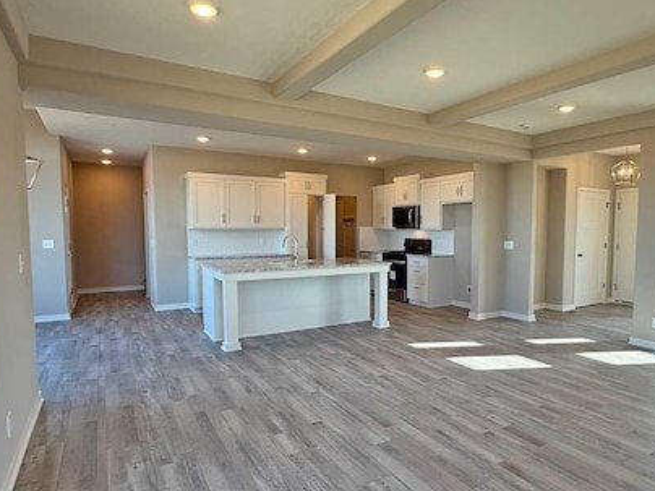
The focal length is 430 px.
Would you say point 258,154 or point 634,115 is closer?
point 634,115

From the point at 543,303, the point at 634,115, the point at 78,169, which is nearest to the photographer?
the point at 634,115

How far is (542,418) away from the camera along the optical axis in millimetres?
3017

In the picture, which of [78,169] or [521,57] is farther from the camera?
[78,169]

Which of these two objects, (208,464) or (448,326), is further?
(448,326)

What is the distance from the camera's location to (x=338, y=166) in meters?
9.06

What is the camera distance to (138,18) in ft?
9.67

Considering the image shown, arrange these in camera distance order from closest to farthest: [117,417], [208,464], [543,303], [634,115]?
[208,464], [117,417], [634,115], [543,303]

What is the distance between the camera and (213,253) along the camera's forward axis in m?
7.79

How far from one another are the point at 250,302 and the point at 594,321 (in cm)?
507

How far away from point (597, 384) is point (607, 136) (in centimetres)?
320

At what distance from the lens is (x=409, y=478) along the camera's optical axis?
2349 mm

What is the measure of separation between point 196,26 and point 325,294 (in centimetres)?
389

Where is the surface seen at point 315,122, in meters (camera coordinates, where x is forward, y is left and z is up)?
(4.43, 0.10, 1.24)

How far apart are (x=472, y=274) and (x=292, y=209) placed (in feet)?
11.4

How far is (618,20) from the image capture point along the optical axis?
268 centimetres

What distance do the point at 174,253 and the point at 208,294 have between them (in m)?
2.39

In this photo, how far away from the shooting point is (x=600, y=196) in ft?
24.1

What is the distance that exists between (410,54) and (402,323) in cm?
407

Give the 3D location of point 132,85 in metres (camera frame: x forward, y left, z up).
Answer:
(3.66, 1.54, 1.28)

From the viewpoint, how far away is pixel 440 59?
3.41 metres

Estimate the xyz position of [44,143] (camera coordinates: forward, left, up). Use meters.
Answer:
(6.72, 4.05, 1.47)

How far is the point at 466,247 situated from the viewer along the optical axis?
7649 mm
